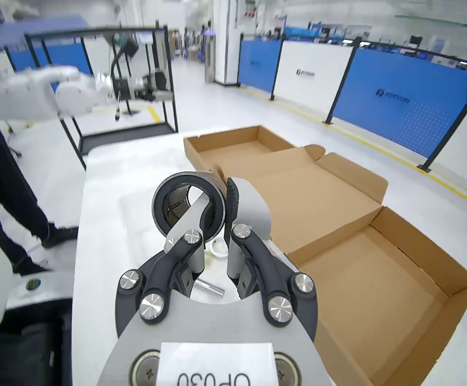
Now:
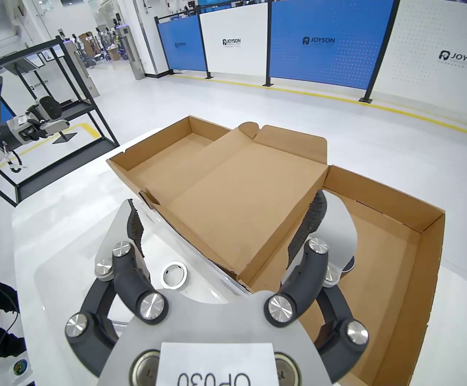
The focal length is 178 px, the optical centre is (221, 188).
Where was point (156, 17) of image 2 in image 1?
[242, 34]
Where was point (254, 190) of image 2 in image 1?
[307, 203]
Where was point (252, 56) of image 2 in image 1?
[320, 91]
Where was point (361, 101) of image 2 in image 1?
[419, 168]
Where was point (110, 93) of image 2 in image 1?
[179, 87]
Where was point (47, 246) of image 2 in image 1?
[119, 187]
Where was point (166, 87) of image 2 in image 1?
[230, 97]
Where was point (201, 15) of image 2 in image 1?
[284, 42]
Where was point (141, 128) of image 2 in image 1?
[198, 124]
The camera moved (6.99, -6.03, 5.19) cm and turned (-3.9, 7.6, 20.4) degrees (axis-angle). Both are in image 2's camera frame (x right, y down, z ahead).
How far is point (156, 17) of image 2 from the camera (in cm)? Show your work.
In image 1: (242, 34)
Lens distortion: too large to triangulate
Depth by eye ≈ 359.1 cm
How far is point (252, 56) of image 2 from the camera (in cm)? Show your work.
In image 1: (320, 91)
Lens distortion: too large to triangulate
Depth by eye ≈ 267.5 cm
